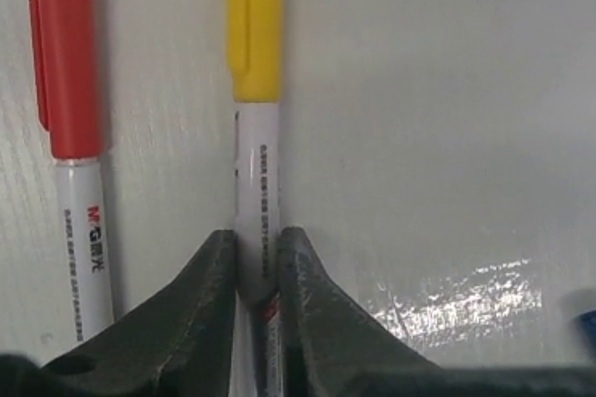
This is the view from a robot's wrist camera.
Q: Considering only straight-line distance, is the yellow pen at (x=256, y=66) more than 2 cm from the gripper's fingertips? (Y/N)
A: Y.
Q: Left or right: which way does the yellow pen at (x=256, y=66) travel to reach the red pen at (x=73, y=132) in this shot?
A: Left.
Q: Answer down or up: on screen, which way is the yellow pen at (x=256, y=66) from the red pen at (x=73, y=132)?
A: Up.
